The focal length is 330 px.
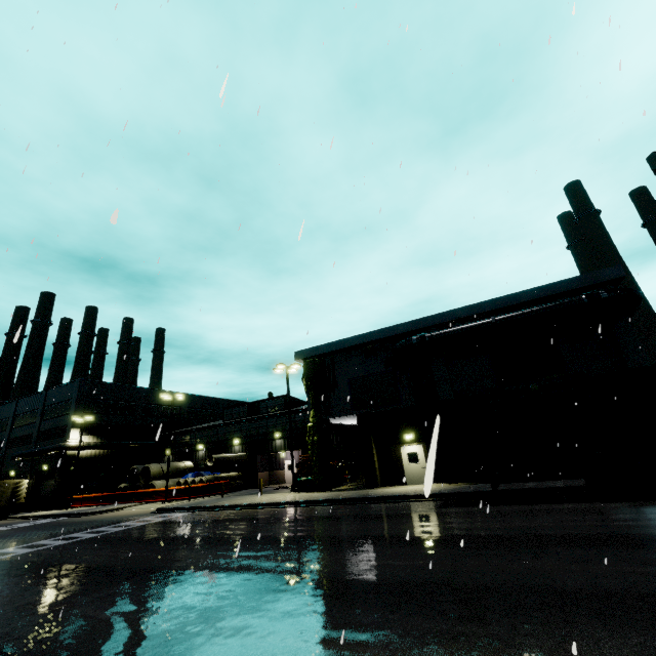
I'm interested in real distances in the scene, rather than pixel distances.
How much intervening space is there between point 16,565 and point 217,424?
30.1m

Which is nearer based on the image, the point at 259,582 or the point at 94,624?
the point at 94,624

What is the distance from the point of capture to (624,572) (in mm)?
5961

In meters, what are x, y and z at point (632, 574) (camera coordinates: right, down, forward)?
(5.43, 4.39, 5.84)

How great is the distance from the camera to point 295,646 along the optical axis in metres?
4.76

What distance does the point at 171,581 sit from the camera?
8266 millimetres

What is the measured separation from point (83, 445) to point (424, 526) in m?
44.0

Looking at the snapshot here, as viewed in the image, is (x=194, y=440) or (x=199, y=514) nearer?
(x=199, y=514)

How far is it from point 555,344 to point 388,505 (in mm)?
13870

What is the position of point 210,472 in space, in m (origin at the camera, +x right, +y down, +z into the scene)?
(-14.54, 17.84, 40.62)

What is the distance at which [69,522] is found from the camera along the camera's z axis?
24672 millimetres

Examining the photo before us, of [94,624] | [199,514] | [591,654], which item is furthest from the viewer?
[199,514]

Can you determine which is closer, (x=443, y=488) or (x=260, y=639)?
(x=260, y=639)

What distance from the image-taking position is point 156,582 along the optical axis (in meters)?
8.32

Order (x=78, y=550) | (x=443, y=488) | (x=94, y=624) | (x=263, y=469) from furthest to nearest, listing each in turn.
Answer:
1. (x=263, y=469)
2. (x=443, y=488)
3. (x=78, y=550)
4. (x=94, y=624)

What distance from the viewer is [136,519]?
2194 cm

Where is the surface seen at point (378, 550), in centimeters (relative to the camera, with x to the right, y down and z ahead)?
(138, 605, 891)

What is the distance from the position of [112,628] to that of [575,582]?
8.36 m

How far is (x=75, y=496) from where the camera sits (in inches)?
1465

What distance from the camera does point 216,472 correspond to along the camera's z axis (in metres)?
40.0

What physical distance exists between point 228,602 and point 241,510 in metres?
15.2

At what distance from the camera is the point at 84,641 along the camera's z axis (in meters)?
5.63

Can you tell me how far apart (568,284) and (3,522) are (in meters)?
50.9
